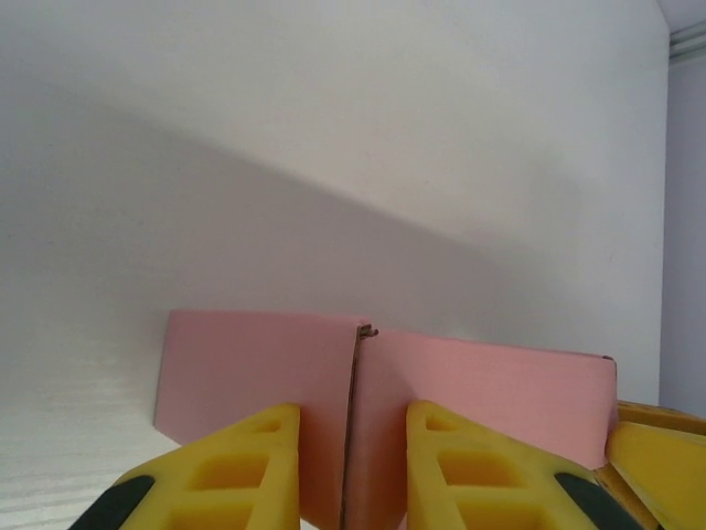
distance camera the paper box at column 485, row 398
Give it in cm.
10.4
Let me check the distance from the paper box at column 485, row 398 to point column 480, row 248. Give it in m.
0.189
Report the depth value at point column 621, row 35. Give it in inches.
18.4
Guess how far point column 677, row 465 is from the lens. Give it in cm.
12.8
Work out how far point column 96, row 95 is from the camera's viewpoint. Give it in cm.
13.7
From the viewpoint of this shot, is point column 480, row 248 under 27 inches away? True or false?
True
